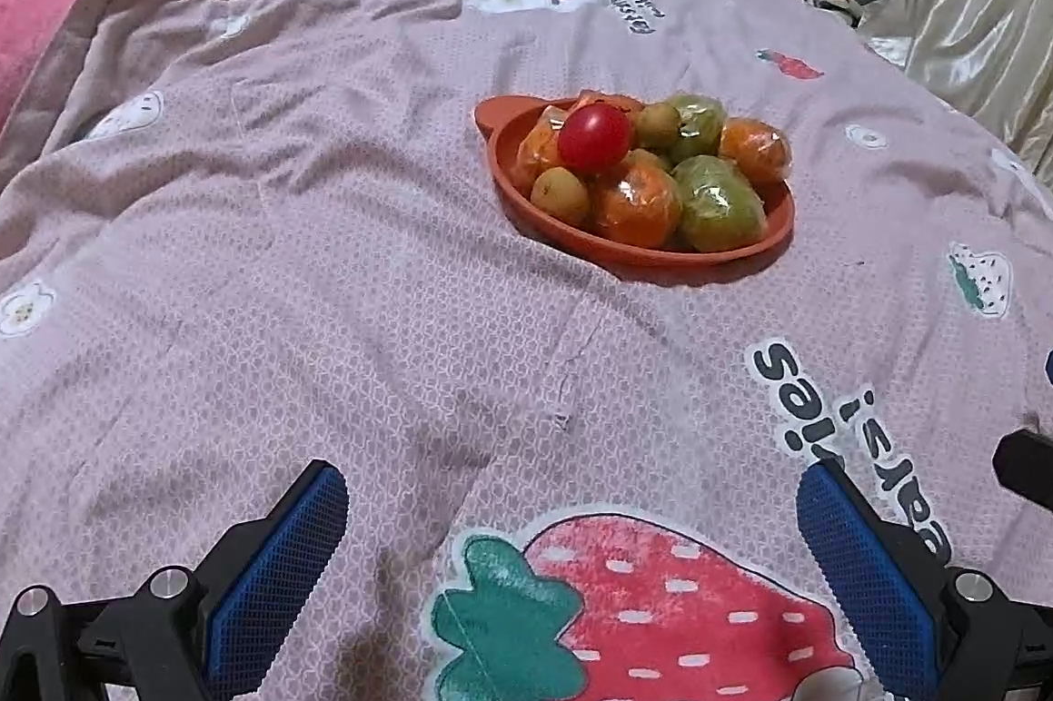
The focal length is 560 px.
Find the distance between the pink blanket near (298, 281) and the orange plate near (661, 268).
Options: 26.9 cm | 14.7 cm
14.7 cm

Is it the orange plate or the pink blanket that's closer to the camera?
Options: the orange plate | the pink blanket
the pink blanket

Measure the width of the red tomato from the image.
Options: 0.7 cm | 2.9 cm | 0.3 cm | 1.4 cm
2.9 cm

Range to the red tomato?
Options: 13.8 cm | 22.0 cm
22.0 cm

